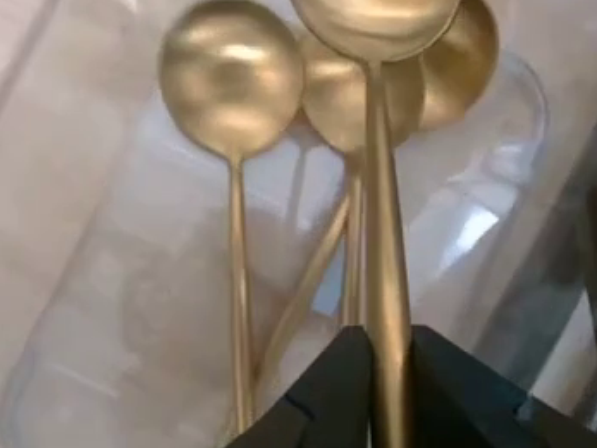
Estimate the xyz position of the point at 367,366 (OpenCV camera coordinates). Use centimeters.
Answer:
(1.1, 2.2, 8.5)

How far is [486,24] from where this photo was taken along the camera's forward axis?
0.182 m

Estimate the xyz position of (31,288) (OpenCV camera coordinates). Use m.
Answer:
(-0.096, 0.024, 0.206)

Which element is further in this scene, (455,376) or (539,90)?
(539,90)

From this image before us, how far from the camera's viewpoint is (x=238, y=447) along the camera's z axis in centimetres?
6.0

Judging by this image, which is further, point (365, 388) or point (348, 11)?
point (348, 11)

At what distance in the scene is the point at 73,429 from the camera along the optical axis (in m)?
0.206

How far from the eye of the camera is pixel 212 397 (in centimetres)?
21.1

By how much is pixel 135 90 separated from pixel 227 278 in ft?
0.252

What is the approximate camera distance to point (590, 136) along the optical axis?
225 millimetres

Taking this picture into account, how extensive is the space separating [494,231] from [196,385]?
0.431 ft

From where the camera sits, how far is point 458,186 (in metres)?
0.219

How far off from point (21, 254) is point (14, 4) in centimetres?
8.9

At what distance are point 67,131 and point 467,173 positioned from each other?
151mm

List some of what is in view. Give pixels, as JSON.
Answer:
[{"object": "gold spoon", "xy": [374, 145]}]

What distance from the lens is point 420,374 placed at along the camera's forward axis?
0.286 feet

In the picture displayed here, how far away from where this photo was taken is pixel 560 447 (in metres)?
0.058
